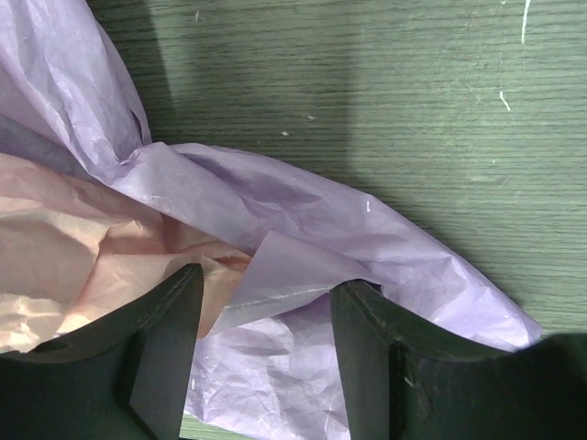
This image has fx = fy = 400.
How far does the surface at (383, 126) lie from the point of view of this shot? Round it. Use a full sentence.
The depth at the surface at (383, 126) is 0.15 meters.
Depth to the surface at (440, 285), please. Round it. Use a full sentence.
The surface at (440, 285) appears at a camera distance of 0.17 meters.
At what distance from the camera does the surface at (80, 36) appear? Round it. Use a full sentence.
The camera is separated from the surface at (80, 36) by 0.11 meters.
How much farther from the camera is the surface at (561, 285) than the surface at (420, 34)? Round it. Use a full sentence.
From the camera, the surface at (561, 285) is more distant than the surface at (420, 34) by 0.04 meters.
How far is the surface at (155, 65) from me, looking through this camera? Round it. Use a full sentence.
From the viewpoint of this photo, the surface at (155, 65) is 0.14 meters away.
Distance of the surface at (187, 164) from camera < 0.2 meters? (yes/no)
Yes
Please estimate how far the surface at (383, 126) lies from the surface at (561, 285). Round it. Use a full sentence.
A string stretched from the surface at (383, 126) to the surface at (561, 285) would measure 0.11 meters.
